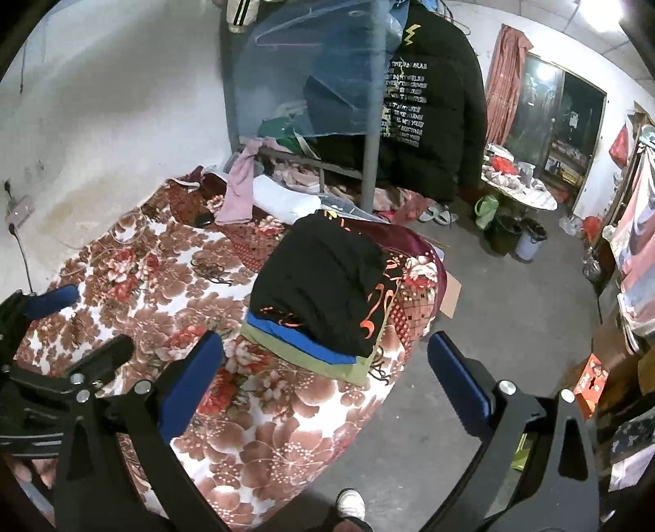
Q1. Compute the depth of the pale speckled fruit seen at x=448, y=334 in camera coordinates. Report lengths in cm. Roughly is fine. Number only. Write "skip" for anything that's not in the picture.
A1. skip

Q2. depth from camera for the floral bed blanket seen at x=156, y=278
Report lengths in cm. Roughly is fine. Number only. Write "skip" for anything that's not in the picture.
A2. 69

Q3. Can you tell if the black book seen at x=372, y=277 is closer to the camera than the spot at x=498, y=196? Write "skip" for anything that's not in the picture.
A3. skip

Q4. Point to a bare floor, then give the depth in cm. Write "skip" for anything that's not in the picture.
A4. x=512, y=310, 120 cm

Q5. what is distance of the spot at x=421, y=262 to the camera
Report lengths in cm. Roughly is fine. Number only.
A5. 67

